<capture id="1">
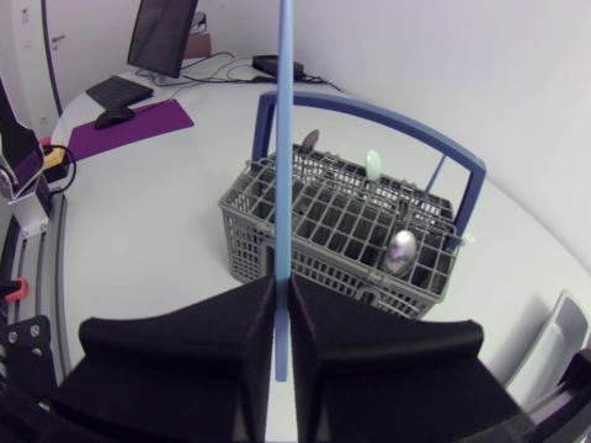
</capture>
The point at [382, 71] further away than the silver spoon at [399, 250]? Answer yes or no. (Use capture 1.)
yes

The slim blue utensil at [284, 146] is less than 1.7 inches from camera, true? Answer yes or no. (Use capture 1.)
no

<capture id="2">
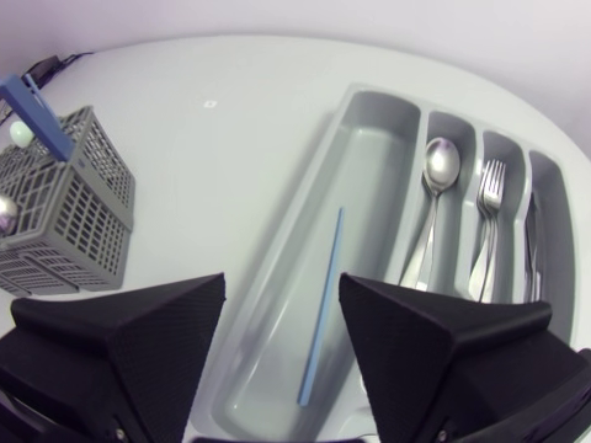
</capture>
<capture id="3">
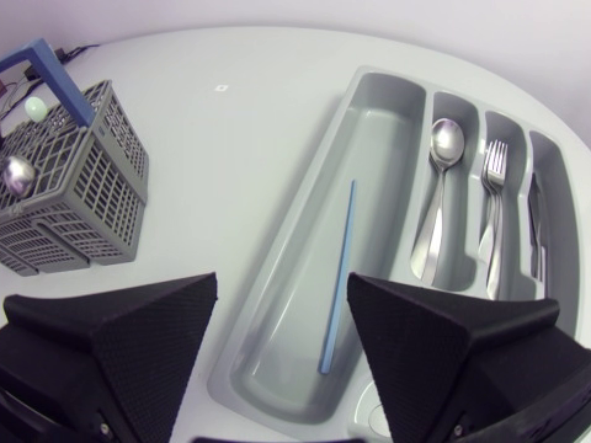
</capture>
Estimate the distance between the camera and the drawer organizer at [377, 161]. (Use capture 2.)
The camera is 11.6 inches from the drawer organizer at [377, 161].

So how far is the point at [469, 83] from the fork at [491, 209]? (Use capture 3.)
It comes to 11.0 inches.

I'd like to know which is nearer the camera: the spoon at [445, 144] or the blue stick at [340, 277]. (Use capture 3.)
The blue stick sits closer.

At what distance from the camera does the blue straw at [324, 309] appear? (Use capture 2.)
8.6 inches.

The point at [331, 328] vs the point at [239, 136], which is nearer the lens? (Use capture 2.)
The point at [331, 328] is the nearer one.

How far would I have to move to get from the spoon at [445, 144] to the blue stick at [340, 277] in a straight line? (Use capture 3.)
~7.4 inches

